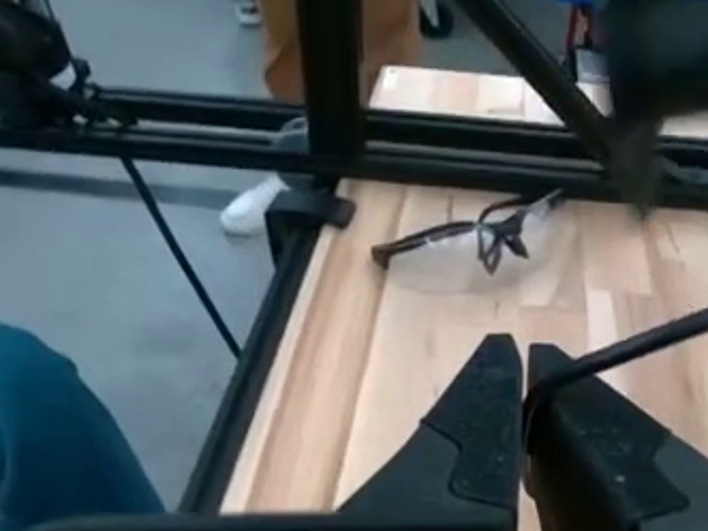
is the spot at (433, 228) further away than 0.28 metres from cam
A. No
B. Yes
B. Yes
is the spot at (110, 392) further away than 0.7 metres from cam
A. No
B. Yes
B. Yes
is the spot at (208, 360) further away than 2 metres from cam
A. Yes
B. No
B. No
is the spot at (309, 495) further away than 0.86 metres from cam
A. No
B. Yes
A. No
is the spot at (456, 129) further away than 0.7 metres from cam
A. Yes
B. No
B. No
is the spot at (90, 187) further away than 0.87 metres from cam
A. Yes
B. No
A. Yes
